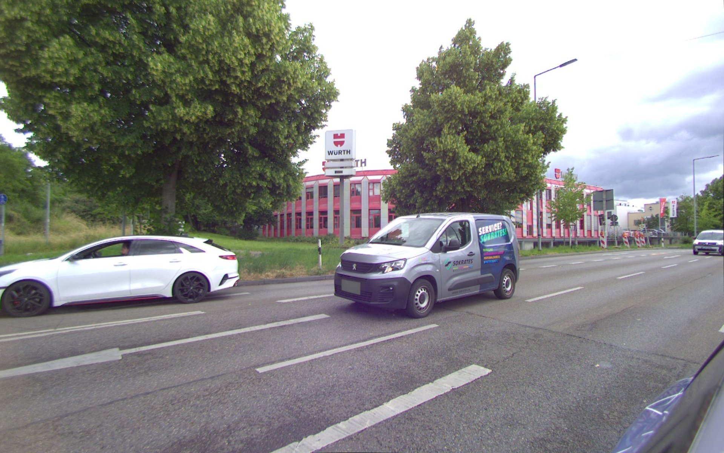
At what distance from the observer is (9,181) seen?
2729 cm

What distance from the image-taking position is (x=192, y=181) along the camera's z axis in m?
12.8

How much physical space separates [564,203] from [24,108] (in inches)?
1239

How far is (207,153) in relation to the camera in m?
10.5

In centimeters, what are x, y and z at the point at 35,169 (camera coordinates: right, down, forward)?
(-894, -141, 1040)

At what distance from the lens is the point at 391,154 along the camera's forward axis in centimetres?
2303

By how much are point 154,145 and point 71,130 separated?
311 cm

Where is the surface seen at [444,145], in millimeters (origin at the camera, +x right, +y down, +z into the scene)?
(3786, -3183, 16261)

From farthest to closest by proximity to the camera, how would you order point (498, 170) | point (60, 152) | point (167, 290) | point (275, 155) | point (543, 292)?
point (498, 170) → point (275, 155) → point (60, 152) → point (543, 292) → point (167, 290)

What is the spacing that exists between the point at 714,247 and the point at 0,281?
122 feet

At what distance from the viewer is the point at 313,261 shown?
1356cm

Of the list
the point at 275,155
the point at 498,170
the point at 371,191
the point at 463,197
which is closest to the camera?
the point at 275,155

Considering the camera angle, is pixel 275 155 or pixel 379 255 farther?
pixel 275 155

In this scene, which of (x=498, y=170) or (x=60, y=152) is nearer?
(x=60, y=152)

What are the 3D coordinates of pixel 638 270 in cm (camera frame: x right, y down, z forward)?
(1000, 165, 1332)

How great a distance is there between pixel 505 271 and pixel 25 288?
9329mm

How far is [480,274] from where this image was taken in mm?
7207

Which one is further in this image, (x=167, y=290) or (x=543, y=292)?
(x=543, y=292)

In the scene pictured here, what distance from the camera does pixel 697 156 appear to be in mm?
48161

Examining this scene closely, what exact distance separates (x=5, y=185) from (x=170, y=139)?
23334mm

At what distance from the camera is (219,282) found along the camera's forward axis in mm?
8034

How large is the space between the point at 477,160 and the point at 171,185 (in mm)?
11629

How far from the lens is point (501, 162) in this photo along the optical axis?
662 inches
